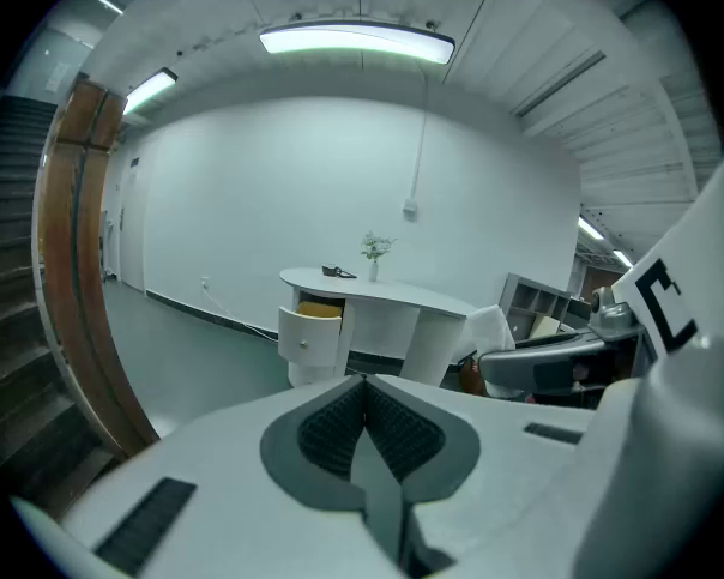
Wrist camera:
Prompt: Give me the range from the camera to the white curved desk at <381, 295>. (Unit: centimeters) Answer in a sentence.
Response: The white curved desk at <381, 295> is at a depth of 90.6 cm.

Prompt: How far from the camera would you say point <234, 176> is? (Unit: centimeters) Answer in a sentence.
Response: Point <234, 176> lies at roughly 122.3 cm from the camera.

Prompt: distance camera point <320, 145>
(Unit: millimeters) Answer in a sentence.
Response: The distance from the camera to point <320, 145> is 1170 mm.

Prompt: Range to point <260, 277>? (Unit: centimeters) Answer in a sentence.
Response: Relative to the camera, point <260, 277> sits at a depth of 141.8 cm.

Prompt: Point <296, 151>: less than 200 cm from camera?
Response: yes

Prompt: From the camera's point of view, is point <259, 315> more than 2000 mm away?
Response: no

